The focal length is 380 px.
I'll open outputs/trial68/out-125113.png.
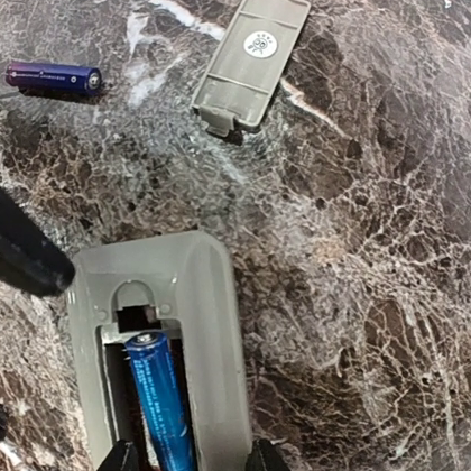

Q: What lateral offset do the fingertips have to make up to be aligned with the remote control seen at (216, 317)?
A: 0.6 centimetres to the right.
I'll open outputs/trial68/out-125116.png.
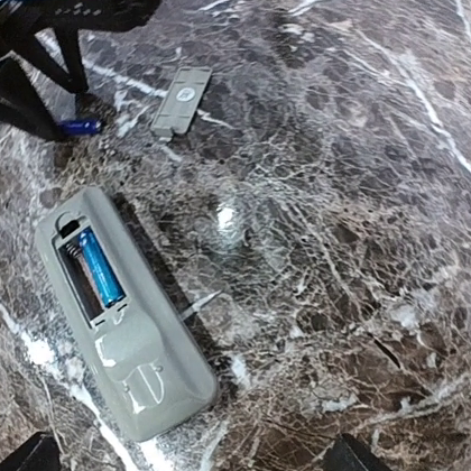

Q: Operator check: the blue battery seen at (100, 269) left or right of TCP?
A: Left.
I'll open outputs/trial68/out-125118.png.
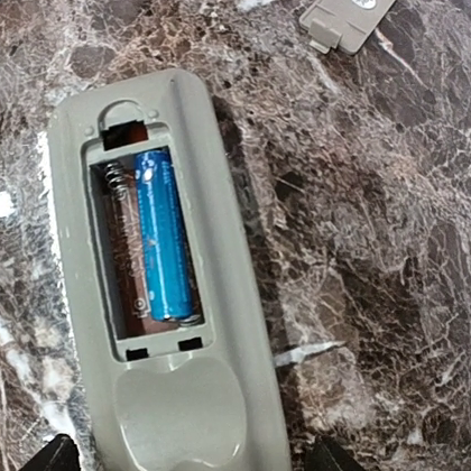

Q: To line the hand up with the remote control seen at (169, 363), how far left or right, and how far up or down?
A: 0.6 centimetres to the left / 3.0 centimetres up.
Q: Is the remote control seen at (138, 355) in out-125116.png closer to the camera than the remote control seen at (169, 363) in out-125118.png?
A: No.
